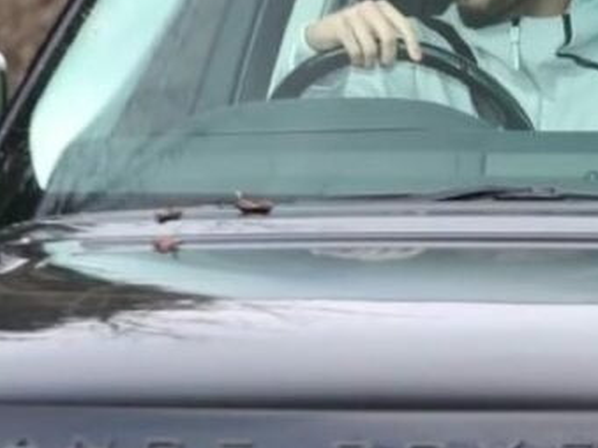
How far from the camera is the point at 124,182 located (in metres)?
10.8

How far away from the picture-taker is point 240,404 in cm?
814

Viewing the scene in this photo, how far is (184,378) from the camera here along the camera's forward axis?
8.29 m

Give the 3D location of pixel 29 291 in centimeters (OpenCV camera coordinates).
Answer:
(-30, 8, 923)

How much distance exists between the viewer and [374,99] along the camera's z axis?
435 inches

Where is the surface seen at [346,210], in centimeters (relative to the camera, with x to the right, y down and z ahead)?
(6, -2, 1024)

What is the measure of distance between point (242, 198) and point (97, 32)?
1.16 metres

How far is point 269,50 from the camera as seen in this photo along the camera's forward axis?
12175 millimetres

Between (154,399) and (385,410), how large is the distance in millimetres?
269

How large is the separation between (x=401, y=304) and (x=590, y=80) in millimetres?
2641

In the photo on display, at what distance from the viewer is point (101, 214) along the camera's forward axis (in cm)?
1057

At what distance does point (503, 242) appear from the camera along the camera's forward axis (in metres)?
9.62

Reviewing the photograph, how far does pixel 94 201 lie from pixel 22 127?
494 mm

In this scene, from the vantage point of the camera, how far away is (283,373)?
8.26 meters

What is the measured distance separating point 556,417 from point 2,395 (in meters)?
0.63

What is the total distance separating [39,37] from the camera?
89.9 feet

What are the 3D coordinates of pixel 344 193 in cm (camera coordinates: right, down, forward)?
(6, -4, 1055)
